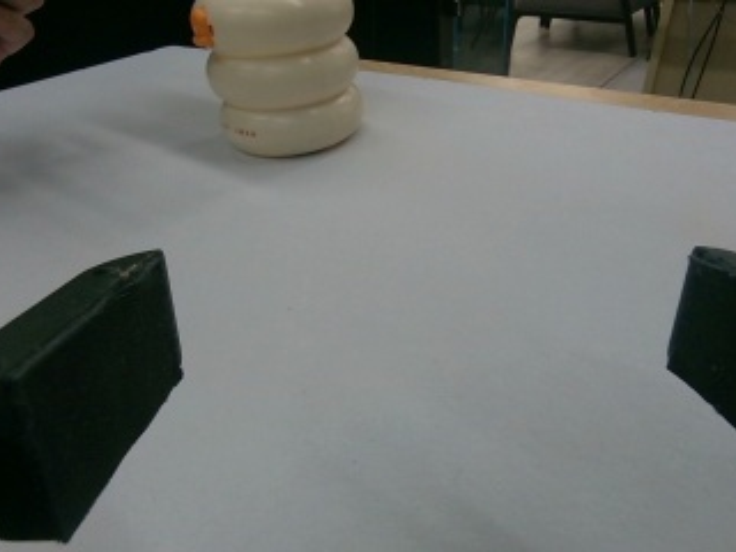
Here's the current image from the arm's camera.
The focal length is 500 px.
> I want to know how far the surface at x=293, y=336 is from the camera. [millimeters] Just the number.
204
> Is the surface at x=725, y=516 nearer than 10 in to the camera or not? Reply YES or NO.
YES
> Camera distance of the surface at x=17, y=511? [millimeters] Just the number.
61
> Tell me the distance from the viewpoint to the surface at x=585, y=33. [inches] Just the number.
137.3
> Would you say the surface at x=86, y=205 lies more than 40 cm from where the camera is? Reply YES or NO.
NO
